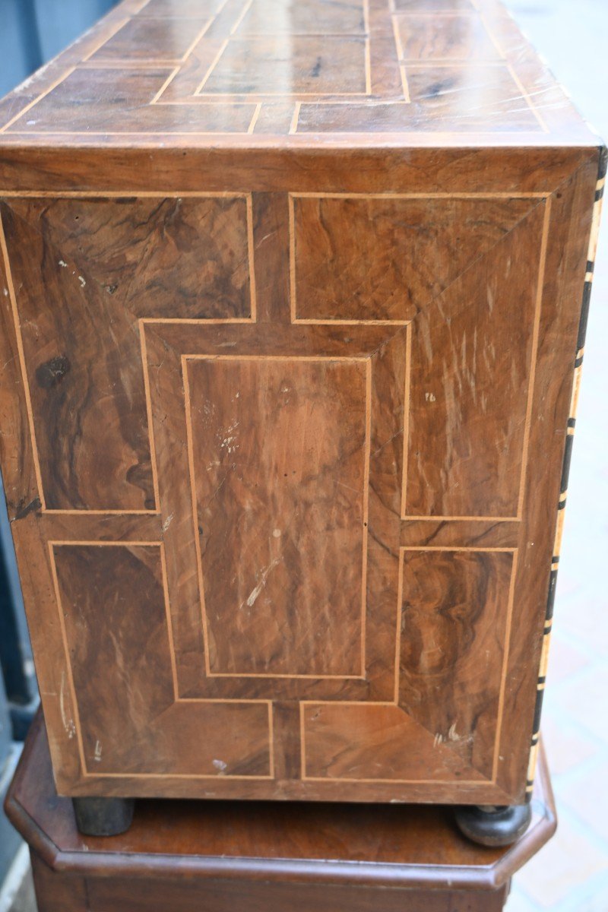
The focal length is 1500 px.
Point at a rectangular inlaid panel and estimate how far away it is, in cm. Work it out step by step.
Position in the image: (282, 511)
Edges: (273, 359), (287, 673)
Size in pixels = √((287 - 273)² + (673 - 359)²) = 314 px
Actual size ≈ 20.7 cm
Distance = focal length × actual size / size in pixels = 1500 × 20.7 / 314 = 98.9 cm
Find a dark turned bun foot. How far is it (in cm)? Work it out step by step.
Position in the image: (493, 822)
Edges: (457, 824), (529, 822)
Size in pixels = √((529 - 457)² + (824 - 822)²) = 72 px
Actual size ≈ 5.1 cm
Distance = focal length × actual size / size in pixels = 1500 × 5.1 / 72 = 106.2 cm
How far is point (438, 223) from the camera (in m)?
0.902
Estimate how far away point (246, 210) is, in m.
0.902
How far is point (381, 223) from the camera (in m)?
0.902
